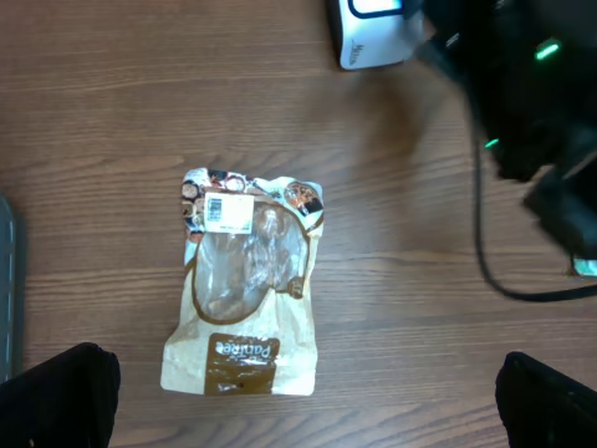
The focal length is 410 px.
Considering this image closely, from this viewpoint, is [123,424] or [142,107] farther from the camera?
[142,107]

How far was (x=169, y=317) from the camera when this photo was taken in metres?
0.425

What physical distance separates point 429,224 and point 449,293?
79 mm

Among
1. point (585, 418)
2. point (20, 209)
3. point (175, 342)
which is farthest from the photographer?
point (20, 209)

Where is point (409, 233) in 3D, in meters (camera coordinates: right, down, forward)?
(0.126, 0.011, 0.452)

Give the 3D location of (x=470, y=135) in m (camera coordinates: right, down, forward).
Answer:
(0.205, -0.106, 0.474)

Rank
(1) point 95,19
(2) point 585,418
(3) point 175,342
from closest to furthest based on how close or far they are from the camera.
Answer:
1. (2) point 585,418
2. (3) point 175,342
3. (1) point 95,19

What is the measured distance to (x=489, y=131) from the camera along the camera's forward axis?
27.6 cm

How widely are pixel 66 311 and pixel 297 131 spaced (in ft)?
1.026

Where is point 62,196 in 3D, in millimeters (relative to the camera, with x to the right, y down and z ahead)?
(-253, -30, 437)

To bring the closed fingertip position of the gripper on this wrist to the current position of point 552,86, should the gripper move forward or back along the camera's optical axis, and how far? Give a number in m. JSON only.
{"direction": "forward", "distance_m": 0.118}

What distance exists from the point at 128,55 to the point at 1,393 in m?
0.475

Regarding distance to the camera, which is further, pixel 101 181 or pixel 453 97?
pixel 453 97

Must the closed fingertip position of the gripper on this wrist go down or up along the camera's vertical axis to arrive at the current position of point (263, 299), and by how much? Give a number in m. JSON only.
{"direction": "down", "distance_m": 0.042}

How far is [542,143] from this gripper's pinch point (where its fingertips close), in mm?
227

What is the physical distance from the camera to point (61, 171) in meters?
0.440

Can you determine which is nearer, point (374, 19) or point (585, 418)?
point (585, 418)

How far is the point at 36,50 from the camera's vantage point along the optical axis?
1.503 ft

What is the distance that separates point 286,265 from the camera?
42.7cm

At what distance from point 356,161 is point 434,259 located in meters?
0.142

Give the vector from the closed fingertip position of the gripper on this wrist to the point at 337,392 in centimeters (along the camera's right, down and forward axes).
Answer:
(4.0, 14.4, 32.9)

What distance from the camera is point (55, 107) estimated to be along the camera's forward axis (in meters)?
0.450

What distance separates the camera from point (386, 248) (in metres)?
0.449

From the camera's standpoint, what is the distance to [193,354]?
396mm

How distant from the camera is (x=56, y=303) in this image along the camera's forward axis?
1.383ft

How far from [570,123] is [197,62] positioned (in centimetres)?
38.6

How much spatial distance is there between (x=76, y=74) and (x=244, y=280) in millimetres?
300
